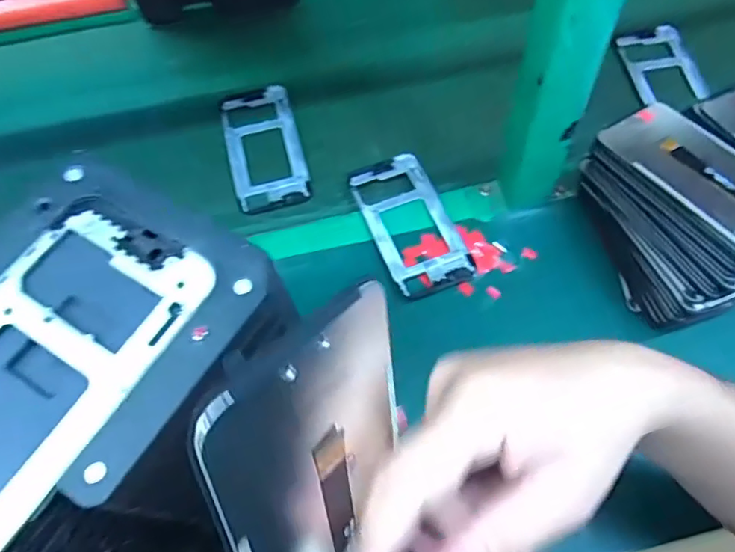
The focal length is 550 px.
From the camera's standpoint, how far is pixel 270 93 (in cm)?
63.3

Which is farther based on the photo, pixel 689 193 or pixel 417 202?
pixel 417 202

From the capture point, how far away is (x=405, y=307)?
485mm

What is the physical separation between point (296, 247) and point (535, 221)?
226 mm

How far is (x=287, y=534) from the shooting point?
18.7cm

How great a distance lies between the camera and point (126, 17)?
0.70 m

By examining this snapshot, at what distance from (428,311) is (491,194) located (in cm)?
14.2

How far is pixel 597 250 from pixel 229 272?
395 mm

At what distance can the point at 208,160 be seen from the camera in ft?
1.96

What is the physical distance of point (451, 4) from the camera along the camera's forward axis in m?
0.68

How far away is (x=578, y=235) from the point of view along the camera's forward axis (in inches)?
20.20

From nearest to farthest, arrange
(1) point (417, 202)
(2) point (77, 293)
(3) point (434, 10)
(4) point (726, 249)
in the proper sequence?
1. (2) point (77, 293)
2. (4) point (726, 249)
3. (1) point (417, 202)
4. (3) point (434, 10)

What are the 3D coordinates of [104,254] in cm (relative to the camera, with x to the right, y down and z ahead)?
(-10.3, -0.8, 22.0)

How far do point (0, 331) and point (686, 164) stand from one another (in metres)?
0.45

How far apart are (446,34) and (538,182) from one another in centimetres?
29.3

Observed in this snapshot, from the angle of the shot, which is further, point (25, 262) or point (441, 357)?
point (441, 357)

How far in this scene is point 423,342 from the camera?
0.47 m

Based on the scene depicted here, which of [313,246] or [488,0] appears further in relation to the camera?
[488,0]

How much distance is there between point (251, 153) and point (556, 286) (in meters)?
0.34

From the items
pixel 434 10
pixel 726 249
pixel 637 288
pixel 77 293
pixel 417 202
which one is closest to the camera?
pixel 77 293

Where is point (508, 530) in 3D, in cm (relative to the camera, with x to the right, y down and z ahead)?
(5.0, 9.1, 19.0)

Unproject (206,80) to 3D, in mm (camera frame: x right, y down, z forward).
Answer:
(-206, -250, 729)

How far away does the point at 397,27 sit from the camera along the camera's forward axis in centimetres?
70.2
